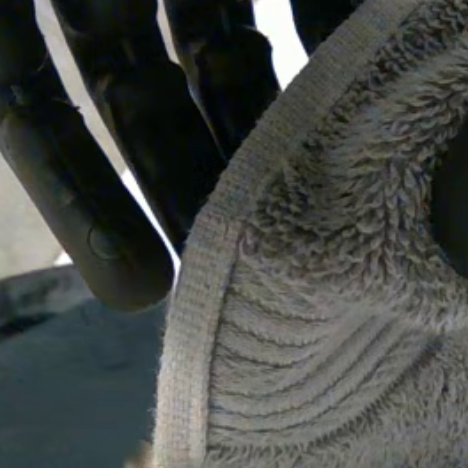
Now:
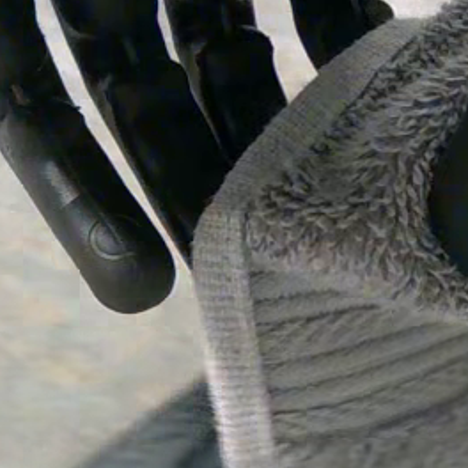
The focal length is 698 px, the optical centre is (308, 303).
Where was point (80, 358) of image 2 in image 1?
out of view
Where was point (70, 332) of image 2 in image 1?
out of view
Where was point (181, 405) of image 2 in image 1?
out of view
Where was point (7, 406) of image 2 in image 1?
out of view
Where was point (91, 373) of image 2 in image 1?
out of view
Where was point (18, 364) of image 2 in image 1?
out of view
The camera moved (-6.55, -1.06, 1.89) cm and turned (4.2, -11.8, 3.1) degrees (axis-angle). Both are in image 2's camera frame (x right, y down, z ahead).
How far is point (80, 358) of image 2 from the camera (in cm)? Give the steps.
In image 1: out of view, so can't triangulate
Depth by eye ≈ 63.5 cm
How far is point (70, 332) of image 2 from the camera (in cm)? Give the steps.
In image 1: out of view, so can't triangulate
Depth by eye ≈ 62.8 cm
